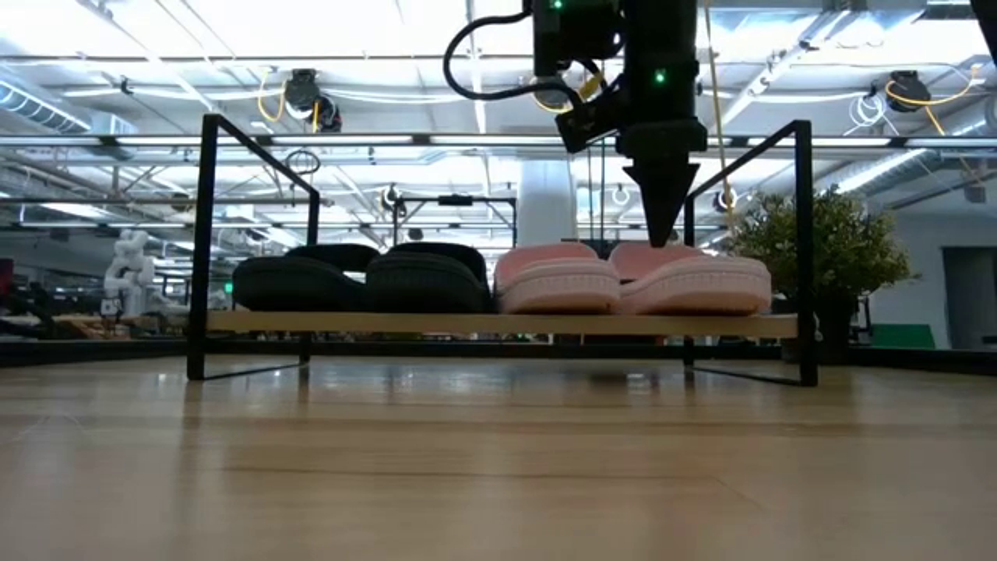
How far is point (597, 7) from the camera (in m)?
0.384
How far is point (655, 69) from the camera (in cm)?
39.2
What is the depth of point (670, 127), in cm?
33.8
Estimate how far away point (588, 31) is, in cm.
39.2
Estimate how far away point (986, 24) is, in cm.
40.4
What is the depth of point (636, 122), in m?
0.345
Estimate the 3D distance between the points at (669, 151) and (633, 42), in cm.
11.6
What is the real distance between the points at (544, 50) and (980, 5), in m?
0.350
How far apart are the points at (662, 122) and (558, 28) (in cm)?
12.1
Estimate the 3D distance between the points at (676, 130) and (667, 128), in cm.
0.6
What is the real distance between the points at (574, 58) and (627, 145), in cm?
11.6
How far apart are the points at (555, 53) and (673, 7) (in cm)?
9.3
